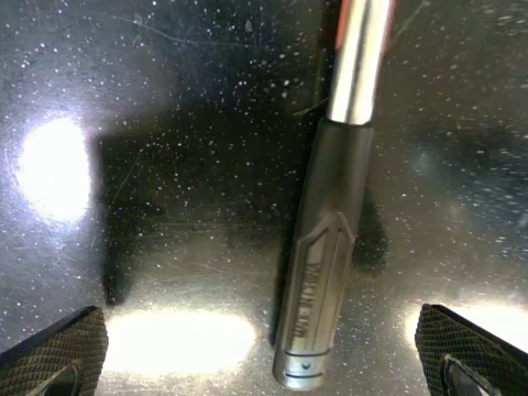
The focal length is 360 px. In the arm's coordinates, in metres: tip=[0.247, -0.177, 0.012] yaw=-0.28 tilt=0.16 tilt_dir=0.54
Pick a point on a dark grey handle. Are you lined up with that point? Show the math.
Dark grey handle: at (319, 276)
Going straight down, the gripper lands at: (260, 292)
Error right in the image ≈ 0.016 m
Error up in the image ≈ 0.011 m
Image right, in the arm's axes = (cos(yaw), sin(yaw)) = (cos(-0.28), sin(-0.28)) = (0.961, -0.276)
Image up, in the arm's axes = (-sin(yaw), cos(yaw)) = (0.276, 0.961)
Move = error right × image right + error up × image up = 0.016 × (0.961, -0.276) + 0.011 × (0.276, 0.961) = (0.018, 0.006) m
Goal = tip + move = (0.247, -0.177) + (0.018, 0.006) = (0.265, -0.171) m
Length of the move = √(0.018² + 0.006²) = 0.019 m
Lined up (within 0.02 m)? 0.019 < 0.02, so yes
